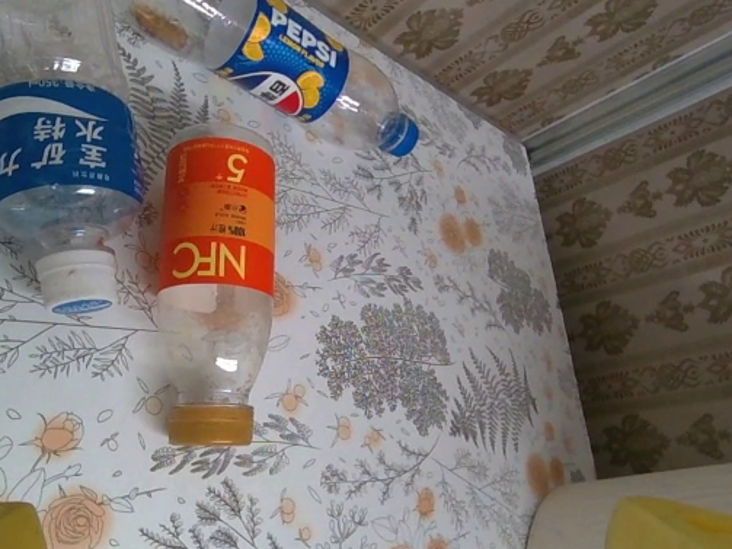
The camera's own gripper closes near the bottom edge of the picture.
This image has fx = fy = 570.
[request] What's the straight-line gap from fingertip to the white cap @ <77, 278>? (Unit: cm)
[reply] Looks like 17.3 centimetres.
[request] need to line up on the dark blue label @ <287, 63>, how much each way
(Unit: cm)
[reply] You'd go 1.9 centimetres to the left and 6.2 centimetres up.
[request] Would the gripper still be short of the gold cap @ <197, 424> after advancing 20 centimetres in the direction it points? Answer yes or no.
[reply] No
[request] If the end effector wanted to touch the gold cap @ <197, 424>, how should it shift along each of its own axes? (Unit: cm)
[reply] The hand-frame displacement from the fingertips to the gold cap @ <197, 424> is 5.5 centimetres to the left, 8.2 centimetres down and 14.0 centimetres forward.
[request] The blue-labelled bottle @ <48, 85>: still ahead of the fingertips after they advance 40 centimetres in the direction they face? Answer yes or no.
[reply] No
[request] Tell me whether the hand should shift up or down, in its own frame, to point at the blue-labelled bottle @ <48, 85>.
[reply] For pointing at the blue-labelled bottle @ <48, 85>, the required vertical shift in the gripper's frame is up.
